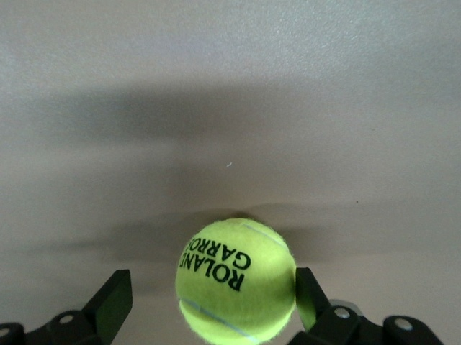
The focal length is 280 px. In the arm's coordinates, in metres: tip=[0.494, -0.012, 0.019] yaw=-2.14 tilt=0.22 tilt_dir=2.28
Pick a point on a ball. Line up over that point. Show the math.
Ball: pixel (237, 278)
Going straight down, the gripper lands at: (213, 274)
Offset right in the picture ≈ 0.016 m
Offset up in the picture ≈ 0.022 m
Picture right, in the arm's axes = (cos(yaw), sin(yaw)) = (cos(-2.14), sin(-2.14)) = (-0.539, -0.842)
Picture up, in the arm's axes = (-sin(yaw), cos(yaw)) = (0.842, -0.539)
Move = offset right × picture right + offset up × picture up = 0.016 × (-0.539, -0.842) + 0.022 × (0.842, -0.539) = (0.010, -0.025) m
Target = tip + move = (0.494, -0.012) + (0.010, -0.025) = (0.504, -0.037) m
Length of the move = √(0.010² + (-0.025)²) = 0.027 m
Lined up to begin with (within 0.02 m)? 0.027 ≥ 0.02, so no
